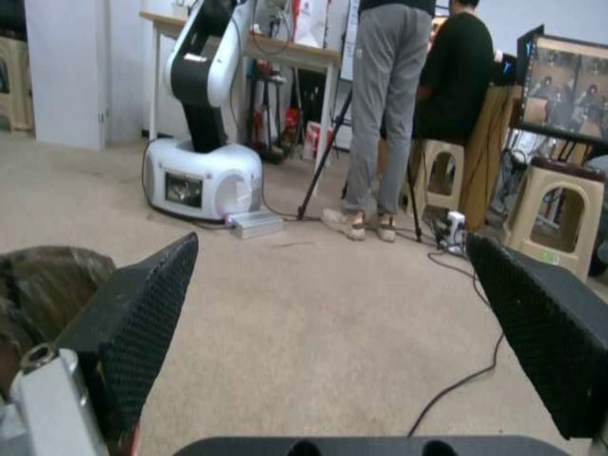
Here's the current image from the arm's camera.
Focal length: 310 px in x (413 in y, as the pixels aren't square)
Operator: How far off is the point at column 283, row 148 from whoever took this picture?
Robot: about 246.1 cm
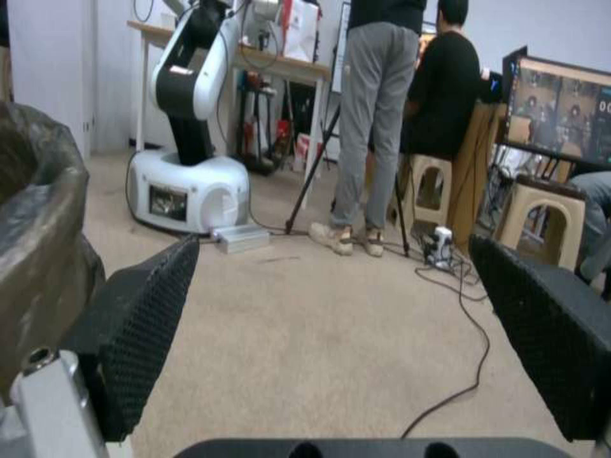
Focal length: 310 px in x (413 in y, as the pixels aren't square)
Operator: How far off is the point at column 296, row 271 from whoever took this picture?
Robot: about 121.5 cm
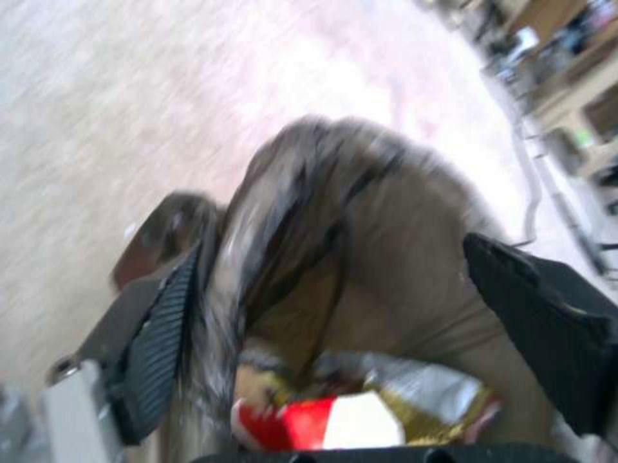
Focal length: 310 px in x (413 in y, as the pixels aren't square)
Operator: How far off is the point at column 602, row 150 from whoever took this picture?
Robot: about 144.8 cm
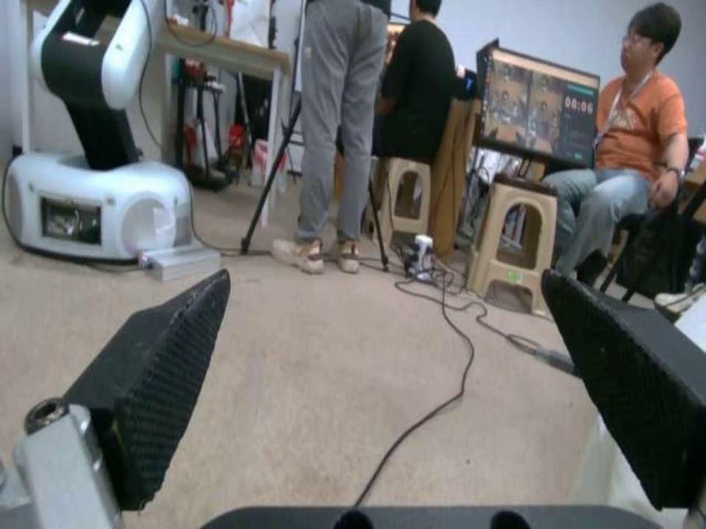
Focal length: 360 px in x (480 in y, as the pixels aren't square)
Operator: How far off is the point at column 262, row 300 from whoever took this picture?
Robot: about 113.8 cm
